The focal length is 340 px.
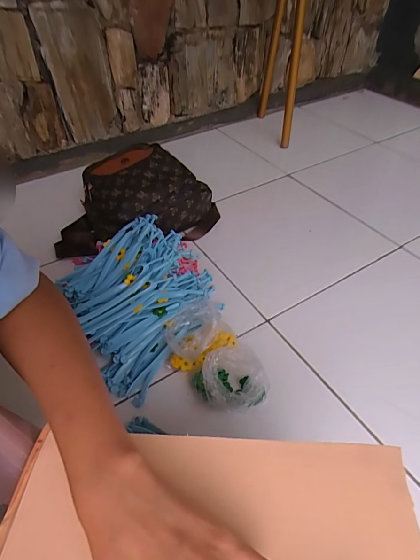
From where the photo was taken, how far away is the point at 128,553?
18.9cm

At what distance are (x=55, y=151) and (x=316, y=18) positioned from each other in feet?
2.924

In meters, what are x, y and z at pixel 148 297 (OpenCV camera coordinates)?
(-0.101, 0.028, 0.568)

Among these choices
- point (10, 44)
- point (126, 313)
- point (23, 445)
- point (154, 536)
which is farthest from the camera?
point (10, 44)

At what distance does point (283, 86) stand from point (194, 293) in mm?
1009

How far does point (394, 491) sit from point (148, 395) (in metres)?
0.405

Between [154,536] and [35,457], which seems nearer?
[154,536]

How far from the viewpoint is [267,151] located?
1.059 metres

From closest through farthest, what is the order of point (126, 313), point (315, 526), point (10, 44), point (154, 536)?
point (154, 536), point (315, 526), point (126, 313), point (10, 44)

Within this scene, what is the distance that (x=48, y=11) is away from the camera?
0.803 m

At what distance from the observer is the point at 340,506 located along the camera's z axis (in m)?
0.242

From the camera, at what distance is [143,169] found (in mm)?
730

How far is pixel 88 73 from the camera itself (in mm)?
901

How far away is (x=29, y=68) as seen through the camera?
84.0 centimetres

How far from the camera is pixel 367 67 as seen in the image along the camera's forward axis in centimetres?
139.2

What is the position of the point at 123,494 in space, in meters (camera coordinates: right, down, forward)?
(-0.052, 0.128, 0.206)

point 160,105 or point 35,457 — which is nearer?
point 35,457

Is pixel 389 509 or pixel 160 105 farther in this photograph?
pixel 160 105

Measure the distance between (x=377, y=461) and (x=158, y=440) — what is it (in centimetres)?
16.8

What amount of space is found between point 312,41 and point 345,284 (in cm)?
90.2

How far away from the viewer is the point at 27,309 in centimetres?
28.2

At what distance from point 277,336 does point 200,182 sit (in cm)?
37.1

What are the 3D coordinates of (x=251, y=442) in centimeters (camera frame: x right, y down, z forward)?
(3.3, 13.0, 27.5)
